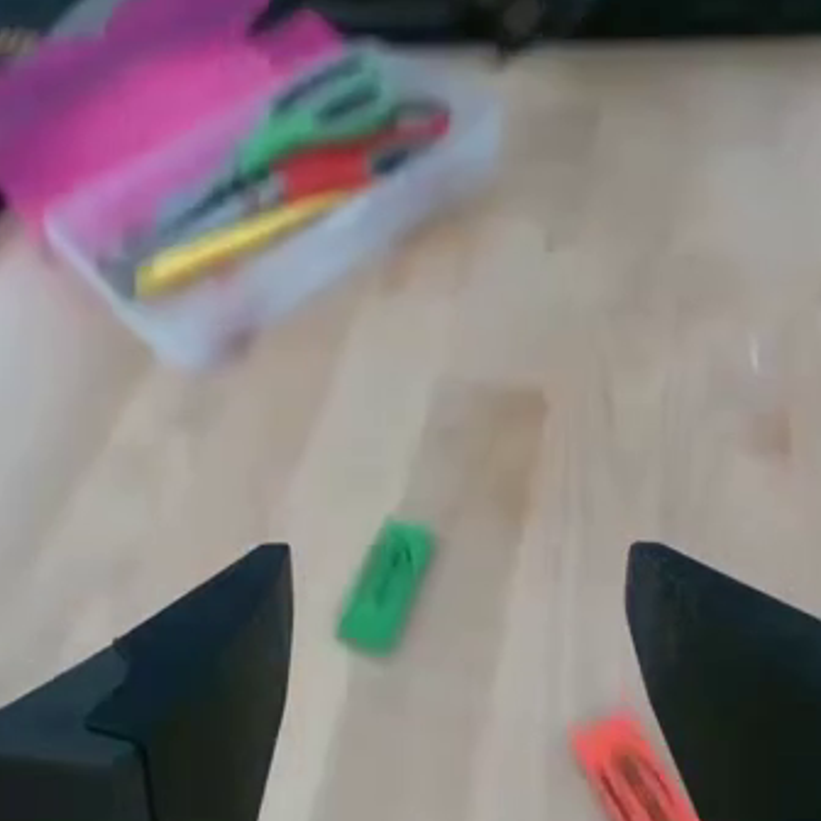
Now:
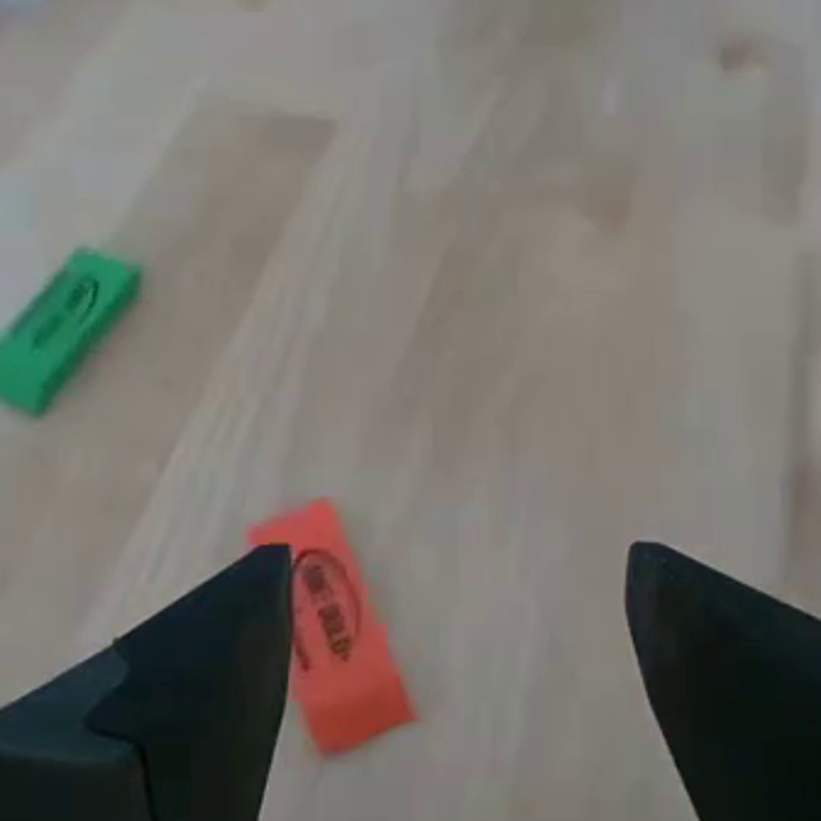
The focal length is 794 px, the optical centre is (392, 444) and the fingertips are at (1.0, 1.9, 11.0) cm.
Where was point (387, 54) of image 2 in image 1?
[570, 326]
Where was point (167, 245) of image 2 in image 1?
[443, 509]
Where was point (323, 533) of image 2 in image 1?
[629, 737]
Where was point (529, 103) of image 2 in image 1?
[691, 360]
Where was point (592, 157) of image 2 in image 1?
[752, 403]
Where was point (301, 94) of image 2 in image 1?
[513, 368]
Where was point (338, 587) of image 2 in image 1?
[652, 783]
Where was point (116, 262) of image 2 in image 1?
[417, 527]
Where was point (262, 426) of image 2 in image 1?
[556, 650]
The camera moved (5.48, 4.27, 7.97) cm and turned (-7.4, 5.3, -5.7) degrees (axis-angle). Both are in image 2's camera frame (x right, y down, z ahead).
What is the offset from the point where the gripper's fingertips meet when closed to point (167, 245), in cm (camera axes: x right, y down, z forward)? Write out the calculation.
Same point in image 1: (443, 509)
Lens distortion: small
Without the rotation = (443, 509) rotated by (7.4, -5.3, 5.7) degrees = (368, 407)
Disparity in x = 368 - 167 = 201 px
Pixels from centre = 368 - 392 = -24 px
Depth = (focal length * move right - pixels from centre * move ahead) / disparity = (794 * 5.48 - (-24) * 7.97) / 201 = (4351.12 - (-191.28)) / 201 = 4542.4 / 201 = 22.6 cm
Right of the camera = (x - centre x) * depth / focal length = (167 - 392) * 22.6 / 794 = -6.4 cm
Down from the camera = (y - centre y) * depth / focal length = (245 - 444) * 22.6 / 794 = -5.7 cm
Offset = (right, down, depth) - fingertips = (-6.4, -5.7, 22.6) - (1.0, 1.9, 11.0) = (-7.4, -7.6, 11.6) cm
Between the fingers? no
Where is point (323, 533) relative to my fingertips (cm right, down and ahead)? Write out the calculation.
Same point in image 1: (629, 737)
Lens distortion: small
Without the rotation = (629, 737) rotated by (7.4, -5.3, 5.7) degrees = (520, 637)
Disparity in x = 520 - 323 = 197 px
Pixels from centre = 520 - 392 = 128 px
Depth = (focal length * move right - pixels from centre * move ahead) / disparity = (794 * 5.48 - 128 * 7.97) / 197 = (4351.12 - 1020.16) / 197 = 3330.96 / 197 = 16.9 cm
Right of the camera = (x - centre x) * depth / focal length = (323 - 392) * 16.9 / 794 = -1.5 cm
Down from the camera = (y - centre y) * depth / focal length = (533 - 444) * 16.9 / 794 = 1.9 cm
Offset = (right, down, depth) - fingertips = (-1.5, 1.9, 16.9) - (1.0, 1.9, 11.0) = (-2.5, 0.0, 5.9) cm
Between the fingers? no
